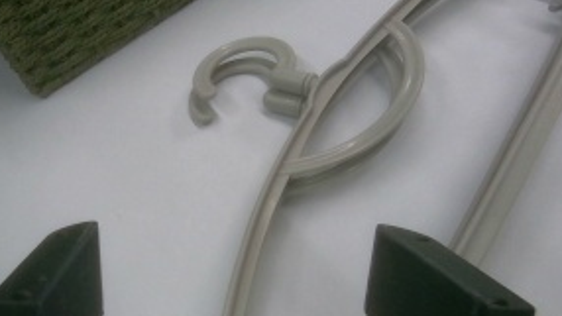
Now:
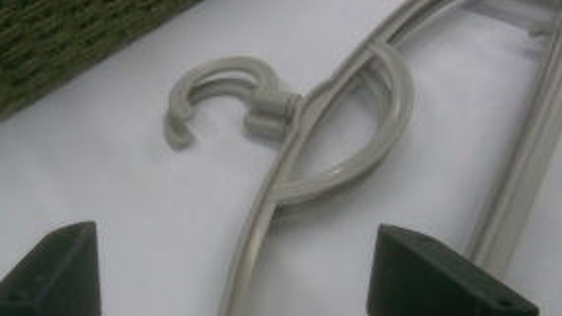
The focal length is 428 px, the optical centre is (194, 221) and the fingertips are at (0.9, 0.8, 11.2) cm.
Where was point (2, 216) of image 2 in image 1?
[42, 188]
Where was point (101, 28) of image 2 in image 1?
[130, 10]
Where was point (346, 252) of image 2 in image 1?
[355, 221]
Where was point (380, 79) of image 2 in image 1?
[395, 57]
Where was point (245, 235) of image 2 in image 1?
[258, 208]
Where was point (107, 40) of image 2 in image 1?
[136, 21]
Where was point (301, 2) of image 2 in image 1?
out of view
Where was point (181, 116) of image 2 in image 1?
[204, 95]
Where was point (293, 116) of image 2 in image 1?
[308, 95]
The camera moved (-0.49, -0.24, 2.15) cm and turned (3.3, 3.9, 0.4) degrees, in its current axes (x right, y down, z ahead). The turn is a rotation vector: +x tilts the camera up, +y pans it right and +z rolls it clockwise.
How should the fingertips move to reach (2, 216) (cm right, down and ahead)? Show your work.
In image 1: (42, 188)
Lens distortion: small
With the camera's turn undone = (42, 188) rotated by (-3.3, -3.9, -0.4) degrees = (9, 213)
Disparity in x = 9 − 2 = 7 px, too small to triangulate
Depth ≈ 25.0 cm
Right of the camera = (x − centre x) × depth ÷ focal length = (2 − 194) × 25.0 ÷ 428 = -11.2 cm
Down from the camera = (y − centre y) × depth ÷ focal length = (216 − 221) × 25.0 ÷ 428 = -0.3 cm
From the fingertips = (right, down, depth) − fingertips = (-11.2, -0.3, 25.0) − (0.9, 0.8, 11.2) = (-12.1, -1.1, 13.8) cm
Between the fingers? no
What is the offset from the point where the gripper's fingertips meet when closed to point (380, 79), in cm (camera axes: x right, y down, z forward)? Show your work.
In image 1: (395, 57)
Lens distortion: small
With the camera's turn undone = (395, 57) rotated by (-3.3, -3.9, -0.4) degrees = (356, 88)
Disparity in x = 356 − 380 = -24 px
Pixels from centre = 356 − 194 = 162 px
Depth = (focal length × move right − pixels from centre × move ahead) ÷ disparity = (428 × (-0.49) − 162 × 2.15) ÷ (-24) = (-209.72 − 348.3) ÷ (-24) = -558.02 ÷ (-24) = 23.3 cm
Right of the camera = (x − centre x) × depth ÷ focal length = (380 − 194) × 23.3 ÷ 428 = 10.1 cm
Down from the camera = (y − centre y) × depth ÷ focal length = (79 − 221) × 23.3 ÷ 428 = -7.7 cm
From the fingertips = (right, down, depth) − fingertips = (10.1, -7.7, 23.3) − (0.9, 0.8, 11.2) = (9.2, -8.5, 12.1) cm
Between the fingers? no
